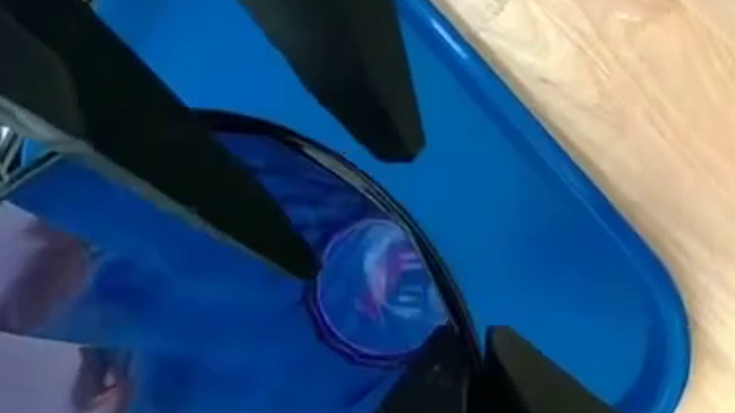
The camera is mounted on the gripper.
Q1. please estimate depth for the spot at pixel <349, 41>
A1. 85 millimetres.

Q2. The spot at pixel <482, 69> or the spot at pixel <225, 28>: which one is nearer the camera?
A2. The spot at pixel <482, 69>.

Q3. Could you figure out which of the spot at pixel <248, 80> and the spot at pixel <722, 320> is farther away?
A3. The spot at pixel <248, 80>.

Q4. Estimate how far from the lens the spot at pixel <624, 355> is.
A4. 296 millimetres.

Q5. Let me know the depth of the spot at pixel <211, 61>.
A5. 458 millimetres.

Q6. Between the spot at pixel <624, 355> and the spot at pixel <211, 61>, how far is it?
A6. 333 millimetres.

